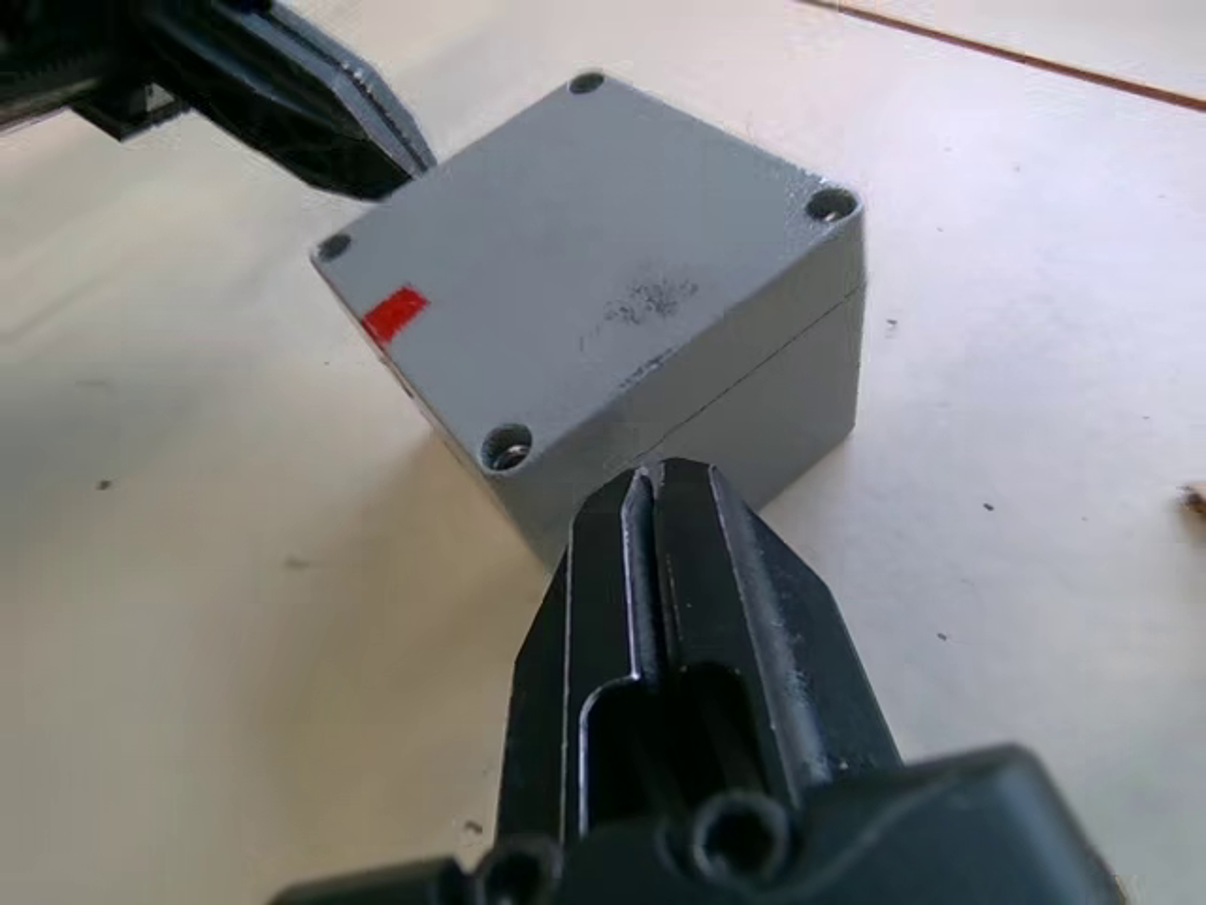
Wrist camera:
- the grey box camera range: 11.0 cm
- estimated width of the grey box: 6.9 cm
